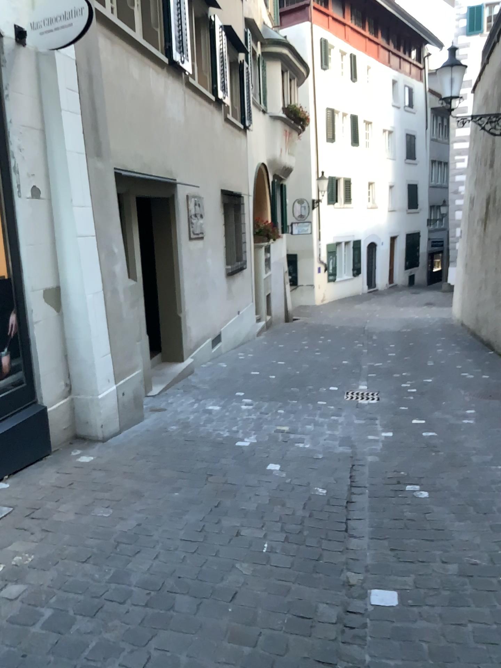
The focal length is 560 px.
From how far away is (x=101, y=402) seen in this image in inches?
160

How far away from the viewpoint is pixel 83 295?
400cm

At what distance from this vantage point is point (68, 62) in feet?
12.4

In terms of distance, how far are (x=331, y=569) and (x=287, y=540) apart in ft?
0.99

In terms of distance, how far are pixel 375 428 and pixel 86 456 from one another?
2.28 metres

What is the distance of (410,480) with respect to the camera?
3.42 m

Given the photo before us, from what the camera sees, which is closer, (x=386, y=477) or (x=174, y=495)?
(x=174, y=495)

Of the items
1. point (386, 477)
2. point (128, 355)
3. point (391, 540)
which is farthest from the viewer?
point (128, 355)

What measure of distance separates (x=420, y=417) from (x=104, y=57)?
4.14 m

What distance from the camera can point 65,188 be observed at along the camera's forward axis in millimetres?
3832

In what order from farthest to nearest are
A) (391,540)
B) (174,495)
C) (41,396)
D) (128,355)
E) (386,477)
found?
1. (128,355)
2. (41,396)
3. (386,477)
4. (174,495)
5. (391,540)

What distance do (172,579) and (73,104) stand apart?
122 inches

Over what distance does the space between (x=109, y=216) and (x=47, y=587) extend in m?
2.80

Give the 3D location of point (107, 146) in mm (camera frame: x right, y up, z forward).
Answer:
(-1135, 1439, 4480)

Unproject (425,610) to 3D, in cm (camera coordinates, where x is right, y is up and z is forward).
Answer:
(66, -106, 210)

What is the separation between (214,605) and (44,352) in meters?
2.29

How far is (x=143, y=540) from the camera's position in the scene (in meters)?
2.58

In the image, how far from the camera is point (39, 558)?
240cm

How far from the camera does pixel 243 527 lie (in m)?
2.76

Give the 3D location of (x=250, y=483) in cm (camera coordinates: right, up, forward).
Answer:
(1, -93, 335)

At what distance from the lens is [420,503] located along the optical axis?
3066 mm

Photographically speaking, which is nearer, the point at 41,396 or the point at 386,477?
the point at 386,477

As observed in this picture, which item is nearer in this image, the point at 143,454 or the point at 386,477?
the point at 386,477
